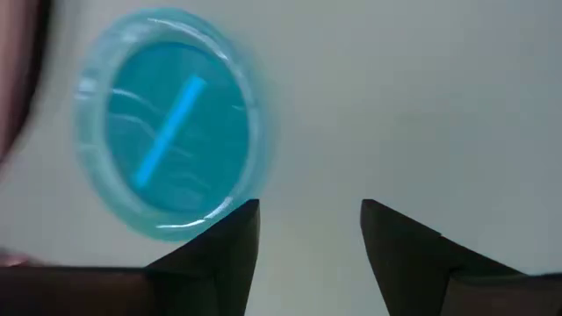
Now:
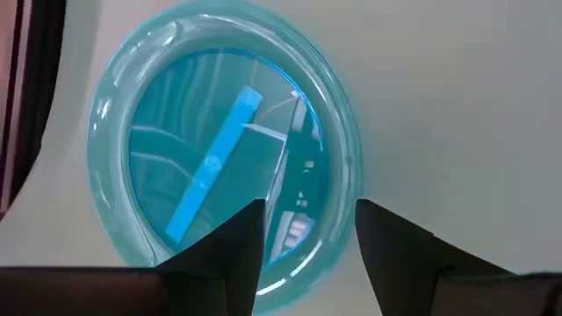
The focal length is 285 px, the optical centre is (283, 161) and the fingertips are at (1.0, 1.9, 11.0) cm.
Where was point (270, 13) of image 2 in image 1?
[205, 23]
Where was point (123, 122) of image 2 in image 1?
[105, 88]
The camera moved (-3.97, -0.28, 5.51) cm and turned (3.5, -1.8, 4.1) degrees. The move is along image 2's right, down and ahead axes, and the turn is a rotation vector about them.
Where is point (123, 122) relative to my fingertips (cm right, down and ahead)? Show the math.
In image 1: (105, 88)
Lens distortion: small, but the shift is too small to rely on once the turn is undone
Depth ≈ 17.8 cm
Right of the camera = (x - centre x) * depth / focal length = (123 - 283) * 17.8 / 285 = -10.0 cm
Down from the camera = (y - centre y) * depth / focal length = (122 - 161) * 17.8 / 285 = -2.4 cm
Offset = (right, down, depth) - fingertips = (-10.0, -2.4, 17.8) - (1.0, 1.9, 11.0) = (-11.0, -4.3, 6.8) cm
Is that point where the fingertips would close? no
